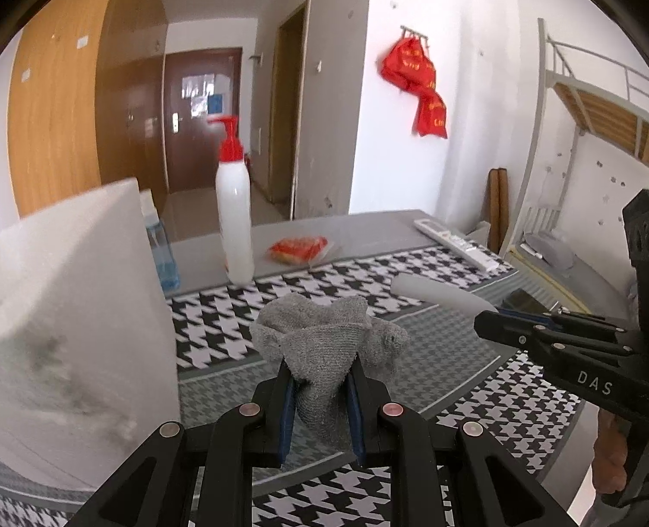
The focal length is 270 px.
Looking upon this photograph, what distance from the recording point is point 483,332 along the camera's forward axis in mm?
146

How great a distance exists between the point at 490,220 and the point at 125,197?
97.44 inches

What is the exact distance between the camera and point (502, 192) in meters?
1.897

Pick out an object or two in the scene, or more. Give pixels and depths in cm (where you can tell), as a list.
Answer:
- foam roll (437, 294): 16.7 cm
- large white foam block (68, 318)
- crumpled grey cloth (324, 339): 10.3 cm

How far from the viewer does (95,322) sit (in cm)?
7.6

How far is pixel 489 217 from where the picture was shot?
211.7 centimetres

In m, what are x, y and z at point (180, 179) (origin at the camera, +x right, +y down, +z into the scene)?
(-1.952, -1.196, 3.147)

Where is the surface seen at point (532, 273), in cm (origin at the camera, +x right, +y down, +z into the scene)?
(110.3, 2.1, 109.7)

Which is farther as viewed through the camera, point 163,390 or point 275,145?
point 275,145

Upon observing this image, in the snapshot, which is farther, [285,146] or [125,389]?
[285,146]

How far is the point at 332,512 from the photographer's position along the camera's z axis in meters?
0.114

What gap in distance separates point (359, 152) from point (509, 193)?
1.650 m

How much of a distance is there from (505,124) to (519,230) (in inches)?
45.22

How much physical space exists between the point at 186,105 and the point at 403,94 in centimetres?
289.2

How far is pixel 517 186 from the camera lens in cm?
188.5

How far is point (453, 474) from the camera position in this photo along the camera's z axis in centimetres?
5.1

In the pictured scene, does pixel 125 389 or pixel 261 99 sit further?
pixel 261 99

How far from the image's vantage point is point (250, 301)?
294 mm
